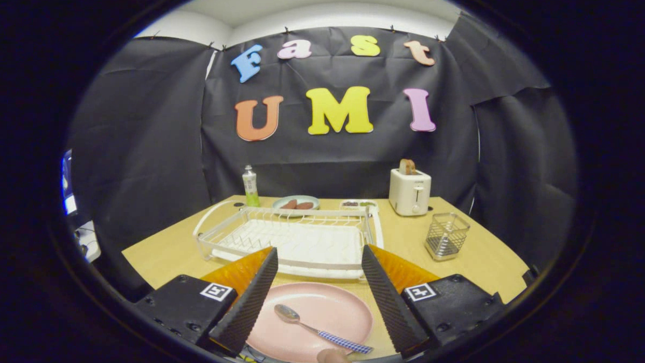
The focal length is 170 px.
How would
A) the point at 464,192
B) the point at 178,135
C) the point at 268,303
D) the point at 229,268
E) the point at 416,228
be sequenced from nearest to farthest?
1. the point at 229,268
2. the point at 268,303
3. the point at 416,228
4. the point at 178,135
5. the point at 464,192

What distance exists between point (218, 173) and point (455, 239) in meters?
1.201

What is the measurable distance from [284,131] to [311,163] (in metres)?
0.255

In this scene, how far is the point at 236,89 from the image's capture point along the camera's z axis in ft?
2.882

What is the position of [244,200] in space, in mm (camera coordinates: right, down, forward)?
(-409, 113, 841)

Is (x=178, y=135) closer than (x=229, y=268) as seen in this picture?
No

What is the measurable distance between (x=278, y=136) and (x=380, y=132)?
0.552 meters

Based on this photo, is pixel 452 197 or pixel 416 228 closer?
pixel 416 228

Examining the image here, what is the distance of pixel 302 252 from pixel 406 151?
781mm

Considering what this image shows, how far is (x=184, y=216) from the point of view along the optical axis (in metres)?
0.761

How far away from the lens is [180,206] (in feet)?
2.452

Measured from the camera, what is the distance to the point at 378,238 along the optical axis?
0.969 ft

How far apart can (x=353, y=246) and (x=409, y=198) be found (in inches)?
11.97

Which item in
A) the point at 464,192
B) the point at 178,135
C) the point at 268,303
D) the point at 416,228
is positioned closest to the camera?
the point at 268,303

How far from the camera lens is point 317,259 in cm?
35.3

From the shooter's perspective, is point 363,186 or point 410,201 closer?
point 410,201

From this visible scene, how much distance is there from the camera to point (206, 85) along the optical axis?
80.8cm

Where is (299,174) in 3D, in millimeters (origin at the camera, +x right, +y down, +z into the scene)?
(-123, -44, 942)

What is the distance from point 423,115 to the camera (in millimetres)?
792

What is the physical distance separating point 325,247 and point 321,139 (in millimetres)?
659

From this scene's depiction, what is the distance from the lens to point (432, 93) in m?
0.746

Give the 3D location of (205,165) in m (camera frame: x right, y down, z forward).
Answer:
(-0.752, -0.120, 0.929)

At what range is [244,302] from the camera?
62mm
